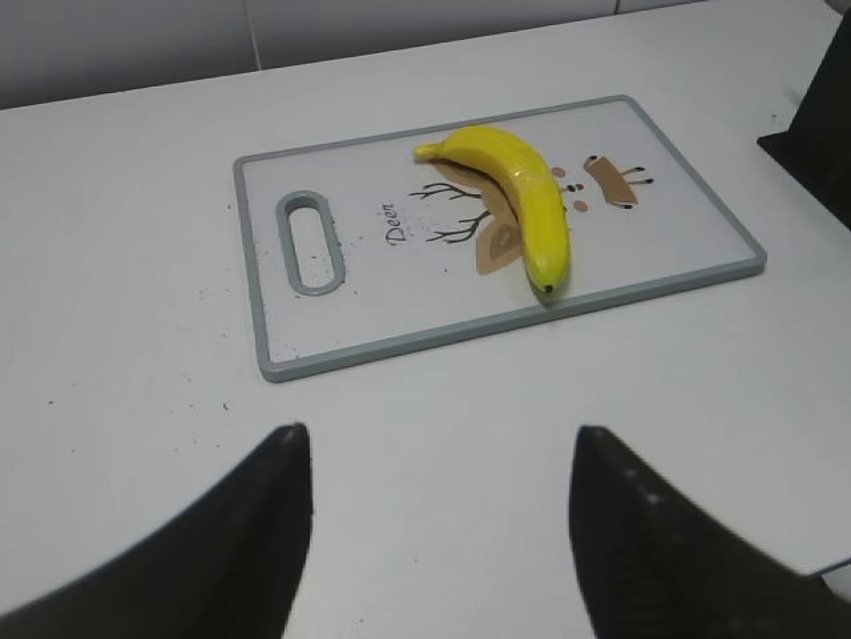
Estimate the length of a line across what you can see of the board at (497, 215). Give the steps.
Real size ≈ 36.2 cm
Opposite edges: (248, 272), (694, 171)
Apparent size = √((694 - 248)² + (272 - 171)²) = 457 px
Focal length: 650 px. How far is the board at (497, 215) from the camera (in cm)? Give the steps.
Distance = focal length · real size / apparent size = 650 · 36.2 / 457 = 51.5 cm
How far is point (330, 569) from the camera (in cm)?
33.9
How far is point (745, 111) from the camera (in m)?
0.602
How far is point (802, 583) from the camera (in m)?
0.072
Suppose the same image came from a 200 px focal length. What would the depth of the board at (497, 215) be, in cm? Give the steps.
Distance = focal length · real size / apparent size = 200 · 36.2 / 457 = 15.8 cm
